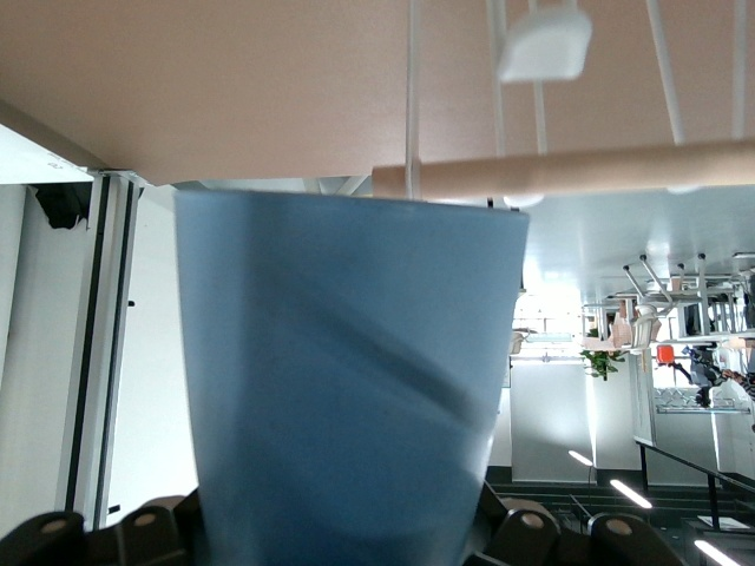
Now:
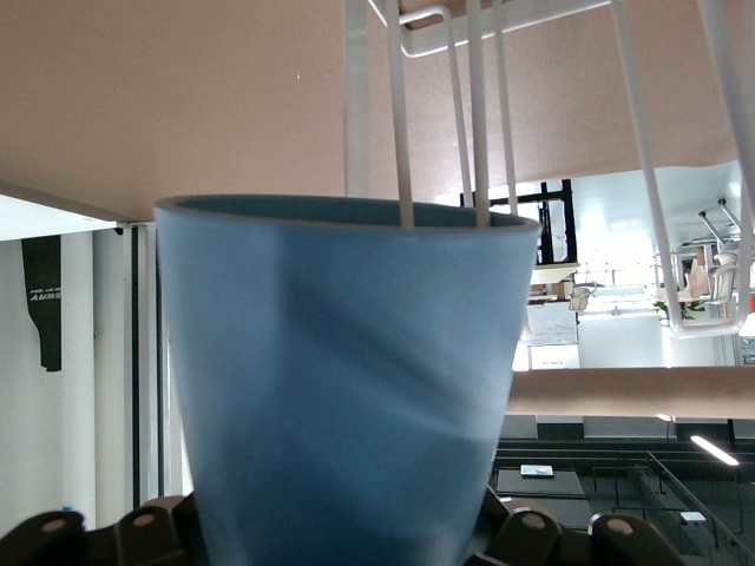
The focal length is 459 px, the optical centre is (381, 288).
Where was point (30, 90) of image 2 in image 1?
out of view
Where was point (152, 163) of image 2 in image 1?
[154, 85]
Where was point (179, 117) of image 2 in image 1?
[204, 22]
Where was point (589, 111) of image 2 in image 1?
[572, 79]
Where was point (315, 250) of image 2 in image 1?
moved
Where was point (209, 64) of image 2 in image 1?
out of view
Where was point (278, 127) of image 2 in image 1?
[296, 54]
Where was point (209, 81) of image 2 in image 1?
out of view
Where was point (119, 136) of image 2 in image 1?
[134, 39]
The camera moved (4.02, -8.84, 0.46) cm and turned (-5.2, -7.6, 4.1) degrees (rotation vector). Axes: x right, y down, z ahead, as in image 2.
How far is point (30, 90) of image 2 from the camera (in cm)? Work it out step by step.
Match in image 1: out of view, so can't triangulate
Estimated depth: about 25.8 cm
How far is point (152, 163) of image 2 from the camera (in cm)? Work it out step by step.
Match in image 1: (154, 85)
Lens distortion: small
Without the rotation = (154, 85) rotated by (5.2, 7.6, -4.1) degrees = (203, 61)
Disparity in y = 61 - 163 = -102 px
Pixels from centre = 61 - 288 = -227 px
Depth = (focal length * move down - pixels from centre * move ahead) / disparity = (459 * (-8.84) - (-227) * 0.46) / (-102) = (-4057.56 - (-104.42)) / (-102) = -3953.14 / (-102) = 38.8 cm
